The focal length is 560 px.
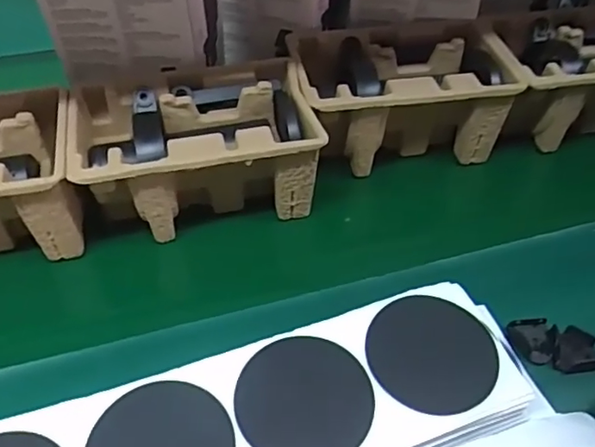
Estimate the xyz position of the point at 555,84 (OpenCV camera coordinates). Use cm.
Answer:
(26.3, -14.2, 57.2)

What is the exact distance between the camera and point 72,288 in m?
0.565

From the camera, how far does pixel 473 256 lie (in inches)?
20.45

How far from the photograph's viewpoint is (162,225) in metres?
0.539

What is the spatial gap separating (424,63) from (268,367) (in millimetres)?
409

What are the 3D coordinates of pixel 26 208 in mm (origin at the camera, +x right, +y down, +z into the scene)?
(-229, -13, 474)

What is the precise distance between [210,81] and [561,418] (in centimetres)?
43.2

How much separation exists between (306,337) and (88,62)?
1.275 ft

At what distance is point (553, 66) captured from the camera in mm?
591

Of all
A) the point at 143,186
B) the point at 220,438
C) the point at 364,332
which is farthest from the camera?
the point at 143,186

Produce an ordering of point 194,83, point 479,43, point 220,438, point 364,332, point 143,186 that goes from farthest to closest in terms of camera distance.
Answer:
point 479,43, point 194,83, point 143,186, point 364,332, point 220,438

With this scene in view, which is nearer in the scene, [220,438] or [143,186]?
[220,438]

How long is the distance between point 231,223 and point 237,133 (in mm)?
117

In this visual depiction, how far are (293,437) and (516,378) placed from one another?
0.537 ft

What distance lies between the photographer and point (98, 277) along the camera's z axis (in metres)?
0.569

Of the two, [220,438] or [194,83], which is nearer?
[220,438]

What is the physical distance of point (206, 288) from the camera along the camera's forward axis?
58.4 centimetres

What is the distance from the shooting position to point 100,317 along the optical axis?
22.43 inches

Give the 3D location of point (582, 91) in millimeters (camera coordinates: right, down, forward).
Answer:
(303, -141, 598)

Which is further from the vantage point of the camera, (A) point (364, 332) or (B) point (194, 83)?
(B) point (194, 83)

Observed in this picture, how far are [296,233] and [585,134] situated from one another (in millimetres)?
384

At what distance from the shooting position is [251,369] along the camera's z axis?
40.2 centimetres

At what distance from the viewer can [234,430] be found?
37.3 cm
